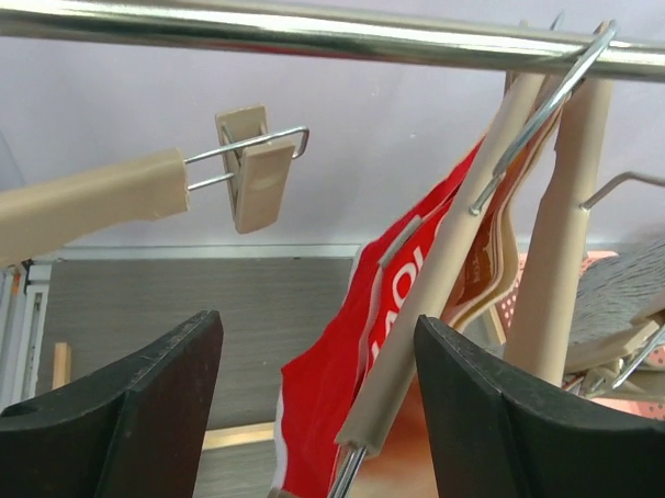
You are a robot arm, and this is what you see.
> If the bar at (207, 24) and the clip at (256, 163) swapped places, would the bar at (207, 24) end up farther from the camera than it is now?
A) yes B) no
A
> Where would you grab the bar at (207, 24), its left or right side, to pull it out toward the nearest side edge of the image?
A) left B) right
A
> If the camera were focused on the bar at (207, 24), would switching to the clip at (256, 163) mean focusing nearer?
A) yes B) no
B
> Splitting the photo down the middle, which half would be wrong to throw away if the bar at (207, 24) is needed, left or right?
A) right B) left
B
